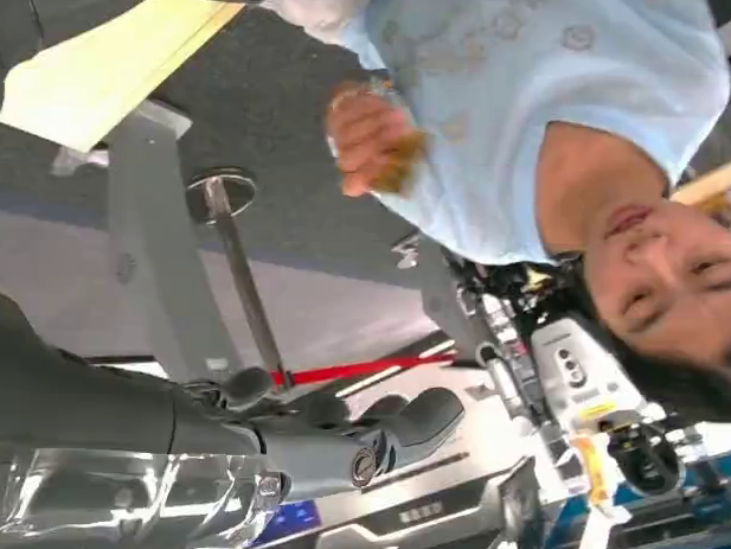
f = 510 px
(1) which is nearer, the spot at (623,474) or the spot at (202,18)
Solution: the spot at (202,18)
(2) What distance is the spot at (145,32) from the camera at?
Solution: 0.51 metres
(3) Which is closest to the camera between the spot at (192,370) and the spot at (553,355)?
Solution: the spot at (192,370)
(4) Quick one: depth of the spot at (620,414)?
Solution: 1.72 metres
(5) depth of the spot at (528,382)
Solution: 2.01 metres
